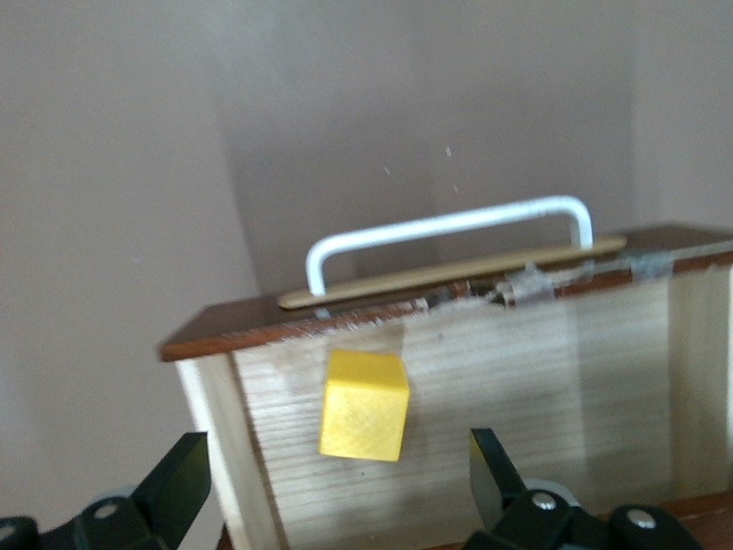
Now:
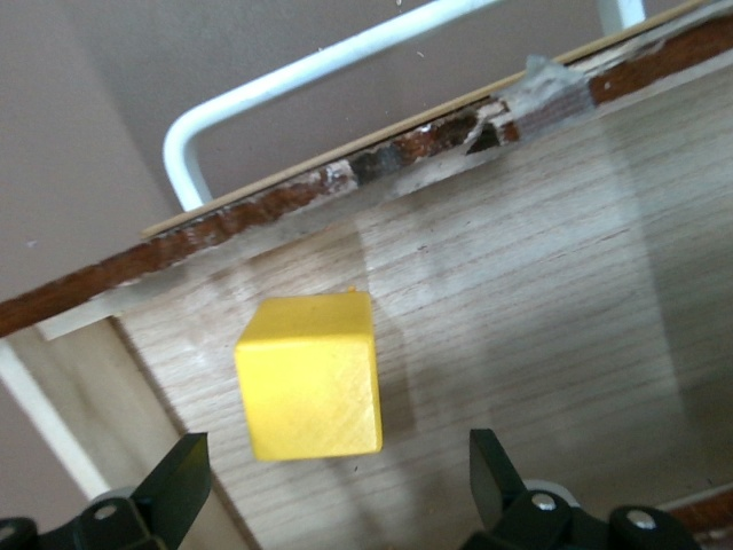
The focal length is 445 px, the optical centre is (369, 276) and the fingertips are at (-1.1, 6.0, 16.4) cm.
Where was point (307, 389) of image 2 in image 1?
[363, 414]
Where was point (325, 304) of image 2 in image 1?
[376, 362]
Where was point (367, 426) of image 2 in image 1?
[392, 444]
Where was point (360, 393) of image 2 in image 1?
[393, 423]
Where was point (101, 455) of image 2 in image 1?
[220, 433]
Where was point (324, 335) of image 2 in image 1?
[381, 384]
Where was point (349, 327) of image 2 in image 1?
[395, 382]
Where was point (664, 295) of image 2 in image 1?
[585, 393]
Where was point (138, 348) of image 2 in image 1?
[237, 364]
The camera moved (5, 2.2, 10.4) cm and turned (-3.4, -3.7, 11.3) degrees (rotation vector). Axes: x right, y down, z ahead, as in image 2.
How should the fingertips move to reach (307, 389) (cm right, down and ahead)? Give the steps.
In image 1: (363, 414)
Lens distortion: small
Corrected for the turn = (363, 414) rotated by (3.4, 3.7, -11.3) degrees = (416, 382)
Disparity in x = 416 - 307 = 109 px
Pixels from centre = 416 - 369 = 47 px
Depth = (focal length × move right - pixels from centre × move ahead) / disparity = (445 × 5 - 47 × 10.4) / 109 = (2225 - 488.8) / 109 = 1736.2 / 109 = 15.9 cm
Right of the camera = (x - centre x) × depth / focal length = (307 - 369) × 15.9 / 445 = -2.2 cm
Down from the camera = (y - centre y) × depth / focal length = (389 - 276) × 15.9 / 445 = 4.0 cm
Offset = (right, down, depth) - fingertips = (-2.2, 4.0, 15.9) - (-1.1, 6.0, 16.4) = (-1.1, -2.0, -0.5) cm
Would closing now pinch that exact spot? no
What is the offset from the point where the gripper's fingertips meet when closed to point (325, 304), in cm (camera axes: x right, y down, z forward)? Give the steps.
In image 1: (376, 362)
Lens distortion: small
Corrected for the turn = (376, 362) rotated by (3.4, 3.7, -11.3) degrees = (419, 330)
Disparity in x = 419 - 325 = 94 px
Pixels from centre = 419 - 369 = 50 px
Depth = (focal length × move right - pixels from centre × move ahead) / disparity = (445 × 5 - 50 × 10.4) / 94 = (2225 - 520) / 94 = 1705 / 94 = 18.1 cm
Right of the camera = (x - centre x) × depth / focal length = (325 - 369) × 18.1 / 445 = -1.8 cm
Down from the camera = (y - centre y) × depth / focal length = (304 - 276) × 18.1 / 445 = 1.1 cm
Offset = (right, down, depth) - fingertips = (-1.8, 1.1, 18.1) - (-1.1, 6.0, 16.4) = (-0.7, -4.9, 1.7) cm
Would closing now pinch that exact spot? no
